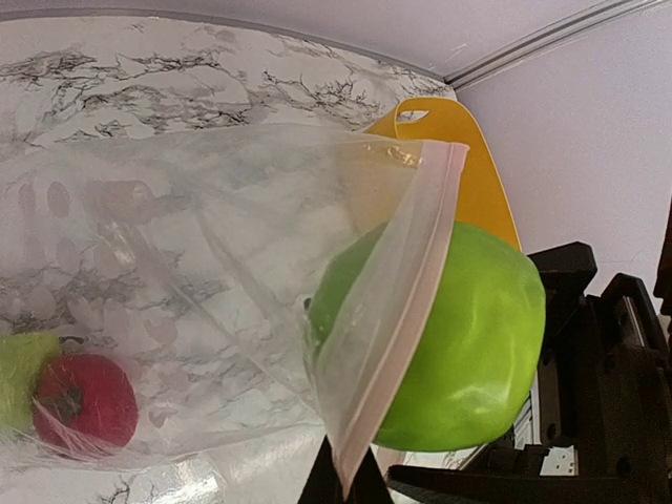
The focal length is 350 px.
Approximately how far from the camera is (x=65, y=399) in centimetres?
19.9

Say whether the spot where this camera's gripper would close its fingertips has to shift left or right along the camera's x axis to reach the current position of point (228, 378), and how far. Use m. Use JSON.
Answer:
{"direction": "left", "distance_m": 0.102}

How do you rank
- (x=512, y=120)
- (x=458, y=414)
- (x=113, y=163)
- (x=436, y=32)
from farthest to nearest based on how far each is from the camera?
(x=512, y=120) > (x=436, y=32) > (x=113, y=163) > (x=458, y=414)

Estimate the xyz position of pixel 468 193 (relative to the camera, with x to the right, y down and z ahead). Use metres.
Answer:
(0.191, -0.099, 0.509)

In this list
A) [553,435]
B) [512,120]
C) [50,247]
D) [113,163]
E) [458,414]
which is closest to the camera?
[458,414]

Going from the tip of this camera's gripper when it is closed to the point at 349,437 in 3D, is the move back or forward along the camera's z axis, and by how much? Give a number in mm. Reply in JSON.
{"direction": "back", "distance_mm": 20}

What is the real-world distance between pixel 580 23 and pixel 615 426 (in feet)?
2.382

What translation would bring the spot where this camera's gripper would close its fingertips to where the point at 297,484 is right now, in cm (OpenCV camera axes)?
(-5.0, 19.3, 23.9)

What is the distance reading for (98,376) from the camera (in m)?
0.219

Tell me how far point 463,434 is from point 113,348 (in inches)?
10.75

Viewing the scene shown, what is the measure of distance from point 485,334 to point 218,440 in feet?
0.971

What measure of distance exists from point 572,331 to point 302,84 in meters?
0.418

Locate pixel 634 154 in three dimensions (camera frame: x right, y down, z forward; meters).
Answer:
(0.530, -0.189, 0.472)

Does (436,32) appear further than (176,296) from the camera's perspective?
Yes

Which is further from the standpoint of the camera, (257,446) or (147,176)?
(257,446)

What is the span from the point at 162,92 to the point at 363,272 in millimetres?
331

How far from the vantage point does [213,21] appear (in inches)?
13.87

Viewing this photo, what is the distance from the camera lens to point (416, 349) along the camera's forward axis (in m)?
0.086

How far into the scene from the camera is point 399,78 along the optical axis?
56.2cm

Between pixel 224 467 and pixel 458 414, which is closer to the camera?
pixel 458 414

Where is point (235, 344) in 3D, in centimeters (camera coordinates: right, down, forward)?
(-9.4, 7.6, 29.8)

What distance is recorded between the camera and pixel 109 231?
0.258 metres

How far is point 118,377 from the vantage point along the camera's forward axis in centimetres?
23.0

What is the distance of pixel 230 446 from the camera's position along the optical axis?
29.6cm

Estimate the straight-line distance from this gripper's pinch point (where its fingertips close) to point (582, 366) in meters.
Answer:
0.112

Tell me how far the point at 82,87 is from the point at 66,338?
234 millimetres

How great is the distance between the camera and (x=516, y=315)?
8.3 centimetres
